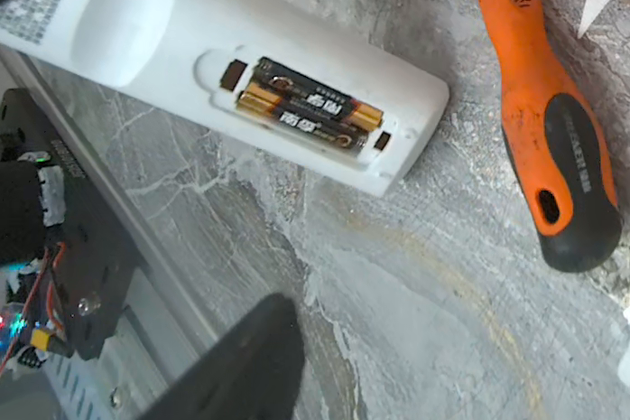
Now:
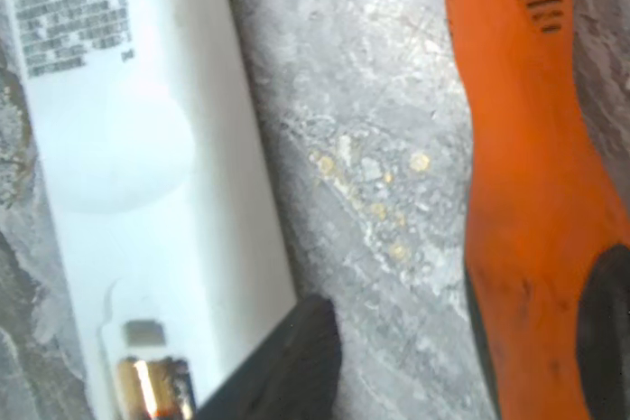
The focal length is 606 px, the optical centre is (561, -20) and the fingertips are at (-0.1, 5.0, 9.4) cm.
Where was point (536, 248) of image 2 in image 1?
[524, 95]
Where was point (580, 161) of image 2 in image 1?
[545, 60]
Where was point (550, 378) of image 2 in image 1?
[535, 148]
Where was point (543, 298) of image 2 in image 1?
[528, 114]
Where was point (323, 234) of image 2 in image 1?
[450, 174]
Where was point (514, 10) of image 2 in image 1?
out of view
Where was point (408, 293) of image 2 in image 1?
[495, 193]
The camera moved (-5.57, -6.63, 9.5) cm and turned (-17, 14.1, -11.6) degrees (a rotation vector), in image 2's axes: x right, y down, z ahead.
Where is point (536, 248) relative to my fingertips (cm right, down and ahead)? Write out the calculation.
Match in image 1: (524, 95)
Lens distortion: small
Without the rotation = (524, 95) rotated by (17, -14.1, 11.6) degrees = (365, -111)
Disparity in y = -111 - 248 = -359 px
Pixels from centre = -111 - (-20) = -91 px
Depth = (focal length × move down - pixels from centre × move ahead) / disparity = (606 × (-6.63) - (-91) × 9.5) / (-359) = (-4017.78 - (-864.5)) / (-359) = -3153.28 / (-359) = 8.8 cm
Right of the camera ≈ -0.4 cm
Down from the camera ≈ 3.7 cm
From the fingertips = (right, down, depth) - fingertips = (-0.4, 3.7, 8.8) - (-0.1, 5.0, 9.4) = (-0.3, -1.3, -0.6) cm
Between the fingers? maybe
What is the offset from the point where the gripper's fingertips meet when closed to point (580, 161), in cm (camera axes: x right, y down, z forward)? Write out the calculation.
Match in image 1: (545, 60)
Lens distortion: small
Without the rotation = (545, 60) rotated by (17, -14.1, 11.6) degrees = (393, -142)
Disparity in y = -142 - 161 = -303 px
Pixels from centre = -142 - (-20) = -122 px
Depth = (focal length × move down - pixels from centre × move ahead) / disparity = (606 × (-6.63) - (-122) × 9.5) / (-303) = (-4017.78 - (-1159)) / (-303) = -2858.78 / (-303) = 9.4 cm
Right of the camera ≈ 0.3 cm
Down from the camera ≈ 2.6 cm
From the fingertips = (right, down, depth) - fingertips = (0.3, 2.6, 9.4) - (-0.1, 5.0, 9.4) = (0.4, -2.4, 0.0) cm
Between the fingers? no
